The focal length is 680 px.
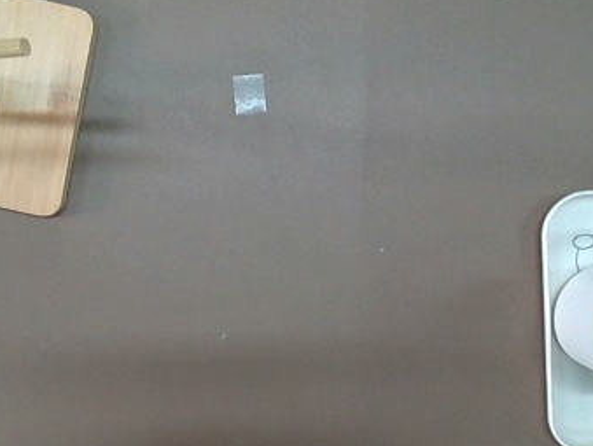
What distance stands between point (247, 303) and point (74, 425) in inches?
6.91

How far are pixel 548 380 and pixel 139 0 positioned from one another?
44.8 centimetres

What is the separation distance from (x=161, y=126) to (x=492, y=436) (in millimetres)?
373

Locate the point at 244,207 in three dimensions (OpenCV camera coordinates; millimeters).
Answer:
(-42, -12, 546)

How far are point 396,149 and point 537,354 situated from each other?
8.15 inches

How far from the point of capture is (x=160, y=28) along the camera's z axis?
541 millimetres

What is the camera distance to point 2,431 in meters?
0.534

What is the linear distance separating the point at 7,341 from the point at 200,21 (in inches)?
11.67

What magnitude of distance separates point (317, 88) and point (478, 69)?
0.422 feet

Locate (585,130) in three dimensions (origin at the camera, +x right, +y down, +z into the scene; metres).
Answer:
(0.232, -0.073, 0.563)

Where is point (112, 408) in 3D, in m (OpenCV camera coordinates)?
(-0.151, 0.152, 0.539)

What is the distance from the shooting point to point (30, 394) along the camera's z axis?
0.535 meters

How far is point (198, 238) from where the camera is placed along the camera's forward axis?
543 mm

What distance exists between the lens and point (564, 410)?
560 millimetres

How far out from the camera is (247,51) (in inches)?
21.47

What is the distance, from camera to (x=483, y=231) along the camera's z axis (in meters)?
0.558

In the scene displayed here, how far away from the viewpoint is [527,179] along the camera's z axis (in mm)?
560

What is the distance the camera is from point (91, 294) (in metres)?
0.538
